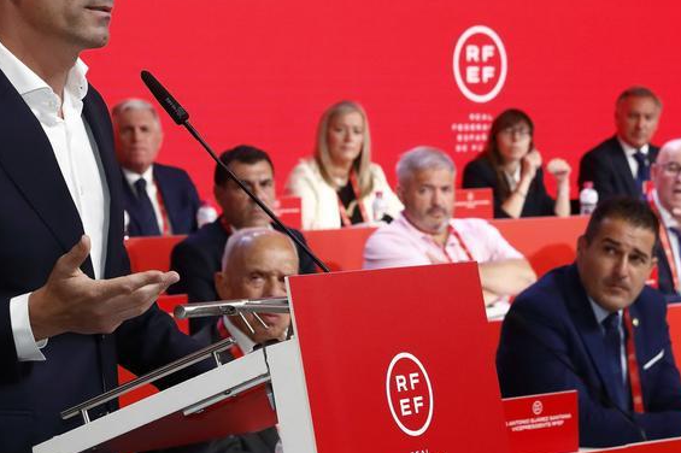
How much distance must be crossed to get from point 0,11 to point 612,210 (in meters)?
2.06

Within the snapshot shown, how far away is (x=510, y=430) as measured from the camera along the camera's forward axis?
2.42m

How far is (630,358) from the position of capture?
369 cm

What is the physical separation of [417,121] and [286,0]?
966 mm

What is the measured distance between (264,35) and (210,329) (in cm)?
434

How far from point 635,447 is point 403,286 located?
2.89 ft

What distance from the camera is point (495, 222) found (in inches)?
228

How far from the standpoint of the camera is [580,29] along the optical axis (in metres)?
8.57

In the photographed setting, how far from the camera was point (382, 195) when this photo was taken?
6.69 m

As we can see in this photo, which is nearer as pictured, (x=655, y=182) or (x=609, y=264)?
(x=609, y=264)

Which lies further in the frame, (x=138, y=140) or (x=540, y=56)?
(x=540, y=56)

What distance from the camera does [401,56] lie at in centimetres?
801

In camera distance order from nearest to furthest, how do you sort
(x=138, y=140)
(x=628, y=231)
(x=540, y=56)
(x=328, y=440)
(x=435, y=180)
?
(x=328, y=440)
(x=628, y=231)
(x=435, y=180)
(x=138, y=140)
(x=540, y=56)

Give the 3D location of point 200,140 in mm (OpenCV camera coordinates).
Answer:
(-163, -100, 1802)

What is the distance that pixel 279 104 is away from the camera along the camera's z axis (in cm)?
766

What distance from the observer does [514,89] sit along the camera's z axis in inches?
330

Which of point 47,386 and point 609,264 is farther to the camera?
point 609,264

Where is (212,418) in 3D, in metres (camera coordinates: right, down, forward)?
(-0.14, 0.21, 1.75)

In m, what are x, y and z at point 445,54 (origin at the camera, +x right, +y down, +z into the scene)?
(0.55, -0.90, 8.12)

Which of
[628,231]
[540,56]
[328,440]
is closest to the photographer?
[328,440]

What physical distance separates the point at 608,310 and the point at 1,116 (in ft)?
6.95

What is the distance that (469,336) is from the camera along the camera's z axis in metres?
1.85

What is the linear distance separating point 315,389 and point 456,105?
665 cm
